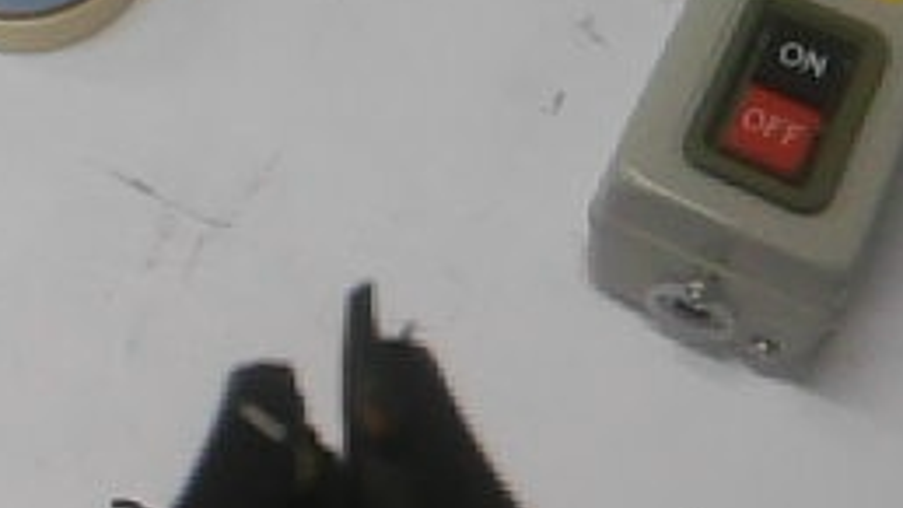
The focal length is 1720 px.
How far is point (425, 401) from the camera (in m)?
0.104
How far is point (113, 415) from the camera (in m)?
0.390
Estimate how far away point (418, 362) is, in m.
0.109
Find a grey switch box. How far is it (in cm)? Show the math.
Pixel: (729, 218)
Opposite edges: (650, 82), (892, 174)
Apparent size = √((892 - 650)² + (174 - 82)²) = 259 px
True size ≈ 5.4 cm
Distance = focal length × true size / apparent size = 1720 × 5.4 / 259 = 35.9 cm
